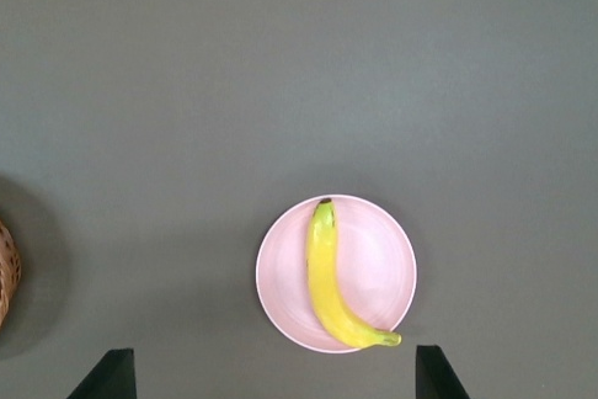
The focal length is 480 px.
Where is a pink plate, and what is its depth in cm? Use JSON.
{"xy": [375, 260], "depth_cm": 59.9}
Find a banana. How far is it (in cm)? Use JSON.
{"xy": [337, 318], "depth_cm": 57.8}
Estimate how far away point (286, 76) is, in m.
0.59
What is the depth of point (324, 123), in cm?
59.7
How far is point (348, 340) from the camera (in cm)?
58.1
